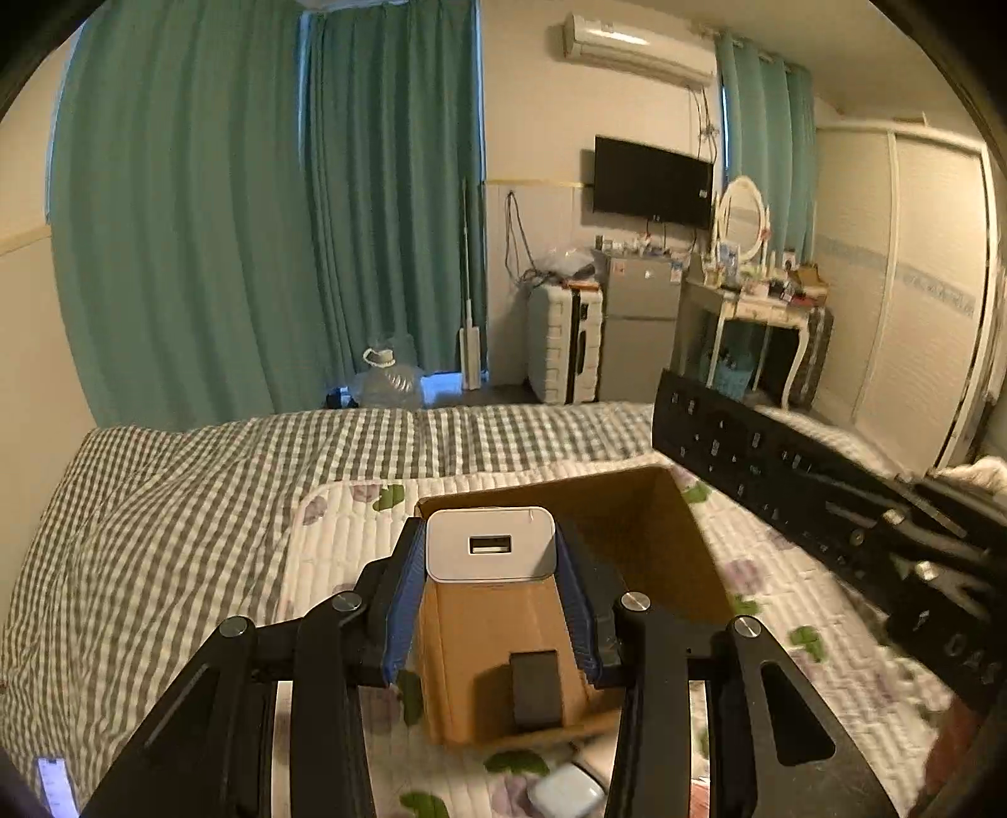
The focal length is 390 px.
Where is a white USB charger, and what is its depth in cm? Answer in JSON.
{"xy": [491, 545], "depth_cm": 11.8}
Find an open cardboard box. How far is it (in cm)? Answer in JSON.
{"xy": [636, 504], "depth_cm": 34.9}
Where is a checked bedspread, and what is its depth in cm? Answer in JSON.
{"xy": [158, 504], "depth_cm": 32.4}
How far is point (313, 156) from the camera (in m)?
1.503
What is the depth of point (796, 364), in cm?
178.4
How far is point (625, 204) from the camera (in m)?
1.719
